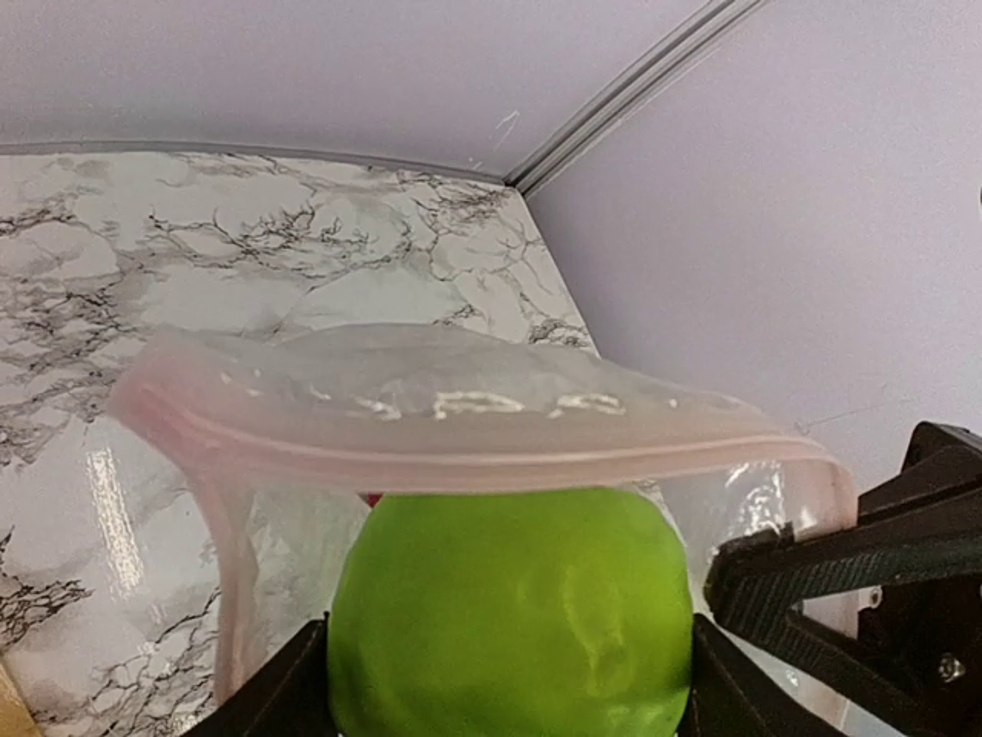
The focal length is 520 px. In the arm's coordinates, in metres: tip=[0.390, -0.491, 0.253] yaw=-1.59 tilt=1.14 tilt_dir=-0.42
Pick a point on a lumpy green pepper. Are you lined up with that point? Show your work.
Lumpy green pepper: pixel (519, 614)
Going straight down, the gripper lands at: (505, 648)
Offset right in the picture: about -0.014 m (measured parallel to the ground, though from here the point appears right of the landing spot)
Offset up in the picture: about 0.005 m
Picture right, in the arm's axes = (cos(yaw), sin(yaw)) = (cos(-1.59), sin(-1.59)) = (-0.019, -1.000)
Picture up, in the arm's axes = (-sin(yaw), cos(yaw)) = (1.000, -0.019)
Move = offset right * picture right + offset up * picture up = -0.014 * (-0.019, -1.000) + 0.005 * (1.000, -0.019) = (0.005, 0.014) m
New position = tip + move = (0.390, -0.491) + (0.005, 0.014) = (0.395, -0.477) m
Distance to move = sqrt(0.005^2 + 0.014^2) = 0.015 m
Lined up (within 0.02 m)? 0.015 < 0.02, so yes
